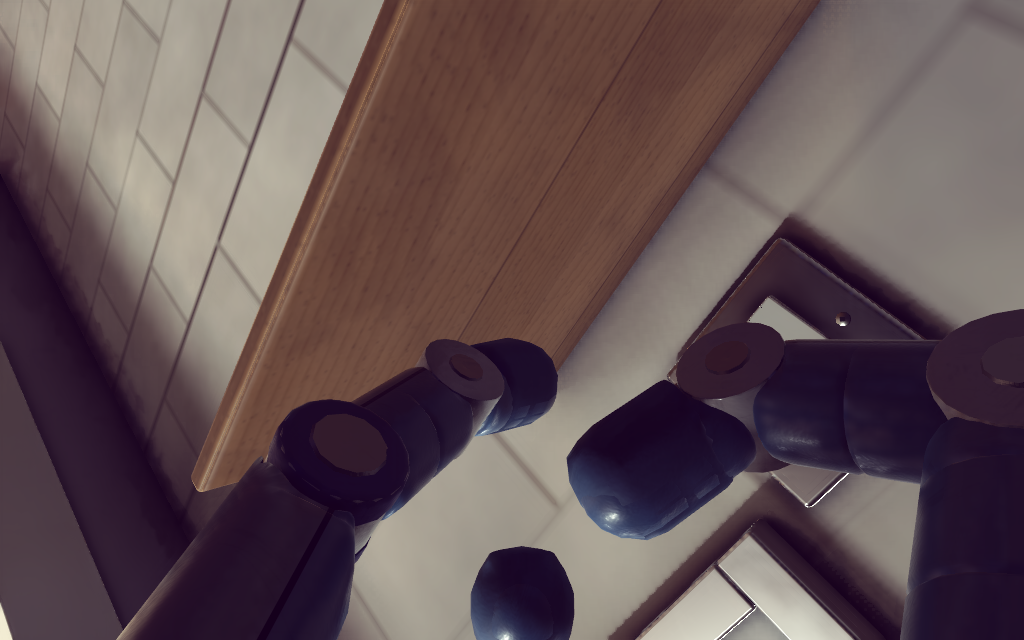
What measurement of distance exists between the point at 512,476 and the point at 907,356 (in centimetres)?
32.8

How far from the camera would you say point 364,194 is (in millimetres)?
168

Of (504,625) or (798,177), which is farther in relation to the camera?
(798,177)

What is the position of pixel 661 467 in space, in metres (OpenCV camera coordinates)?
(0.021, 0.020, 0.086)

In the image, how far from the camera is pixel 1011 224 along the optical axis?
23.4 cm

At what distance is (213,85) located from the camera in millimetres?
568

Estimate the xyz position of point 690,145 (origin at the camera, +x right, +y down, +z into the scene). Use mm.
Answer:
(78, -77, 276)

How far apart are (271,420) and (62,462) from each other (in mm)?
596

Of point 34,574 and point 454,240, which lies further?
point 34,574

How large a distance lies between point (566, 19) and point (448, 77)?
0.04 m

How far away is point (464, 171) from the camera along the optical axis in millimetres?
188

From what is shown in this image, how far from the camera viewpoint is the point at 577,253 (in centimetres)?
27.4

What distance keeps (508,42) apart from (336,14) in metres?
0.35

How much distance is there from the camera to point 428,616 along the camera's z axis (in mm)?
438

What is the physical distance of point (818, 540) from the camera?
28.1 centimetres

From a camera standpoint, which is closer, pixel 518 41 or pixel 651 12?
pixel 518 41

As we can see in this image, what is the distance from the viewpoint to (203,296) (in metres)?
0.60

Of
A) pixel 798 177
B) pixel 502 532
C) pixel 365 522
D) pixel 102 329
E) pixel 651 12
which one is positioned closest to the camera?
pixel 365 522

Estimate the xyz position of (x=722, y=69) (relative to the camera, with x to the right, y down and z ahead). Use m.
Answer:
(0.084, -0.100, 0.250)

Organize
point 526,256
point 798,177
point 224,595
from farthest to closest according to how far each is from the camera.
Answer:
point 798,177
point 526,256
point 224,595

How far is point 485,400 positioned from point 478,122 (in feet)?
0.33

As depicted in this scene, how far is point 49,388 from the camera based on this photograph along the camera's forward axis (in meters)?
0.71

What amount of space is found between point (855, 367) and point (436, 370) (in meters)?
0.06
